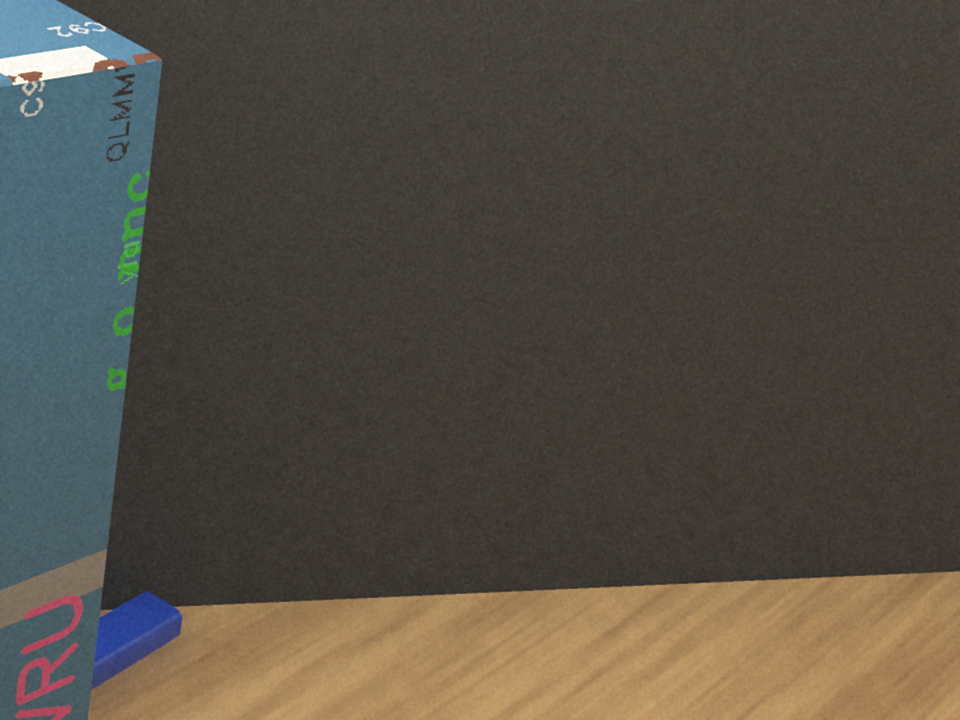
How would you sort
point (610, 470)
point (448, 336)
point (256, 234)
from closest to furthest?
point (256, 234) → point (448, 336) → point (610, 470)

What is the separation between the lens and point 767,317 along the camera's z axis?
49.9 centimetres

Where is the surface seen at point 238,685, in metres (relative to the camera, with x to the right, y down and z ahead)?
(-0.058, 0.079, 0.462)

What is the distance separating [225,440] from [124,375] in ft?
0.362

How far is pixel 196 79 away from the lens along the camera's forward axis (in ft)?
1.363

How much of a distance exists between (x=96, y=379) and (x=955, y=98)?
0.795ft

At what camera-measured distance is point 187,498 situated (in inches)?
18.49

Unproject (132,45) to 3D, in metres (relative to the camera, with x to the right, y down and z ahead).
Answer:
(-0.060, -0.054, 0.329)

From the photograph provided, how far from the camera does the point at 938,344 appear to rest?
523mm

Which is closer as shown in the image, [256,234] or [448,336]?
[256,234]

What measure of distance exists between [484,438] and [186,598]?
0.281ft

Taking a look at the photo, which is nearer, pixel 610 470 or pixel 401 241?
pixel 401 241

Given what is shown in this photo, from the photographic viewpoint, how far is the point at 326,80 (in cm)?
42.5

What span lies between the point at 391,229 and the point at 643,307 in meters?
0.073

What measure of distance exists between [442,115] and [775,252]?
10.2 cm

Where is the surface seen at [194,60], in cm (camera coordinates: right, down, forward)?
(-6.2, -6.5, 41.3)

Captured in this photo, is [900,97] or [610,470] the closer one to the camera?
[900,97]

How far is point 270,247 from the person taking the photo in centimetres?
44.2

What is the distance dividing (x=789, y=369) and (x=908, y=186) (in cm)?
5.8

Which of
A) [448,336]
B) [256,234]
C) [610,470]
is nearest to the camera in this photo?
[256,234]

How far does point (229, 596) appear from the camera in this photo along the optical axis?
0.489m

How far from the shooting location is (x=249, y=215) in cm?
43.6

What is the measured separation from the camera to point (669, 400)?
0.503 metres
